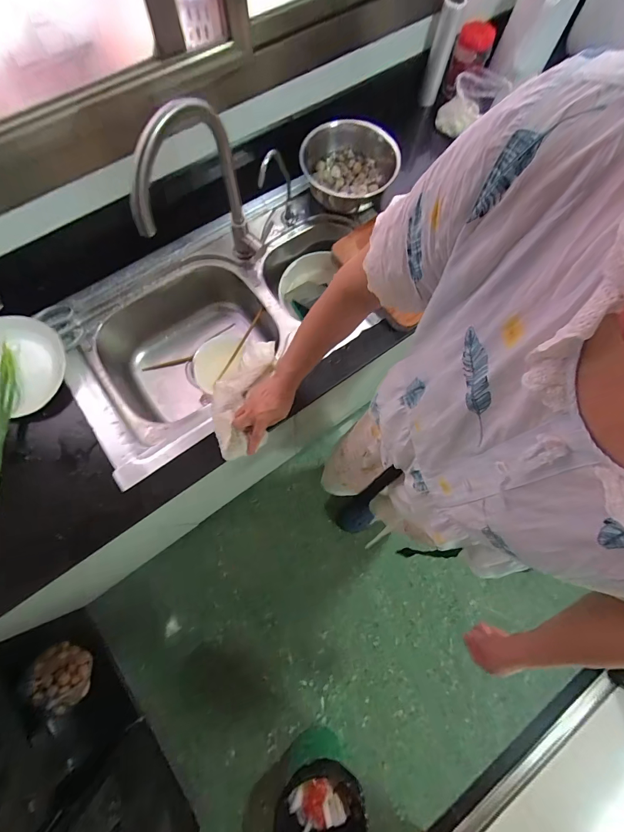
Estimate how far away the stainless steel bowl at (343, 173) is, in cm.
81.0
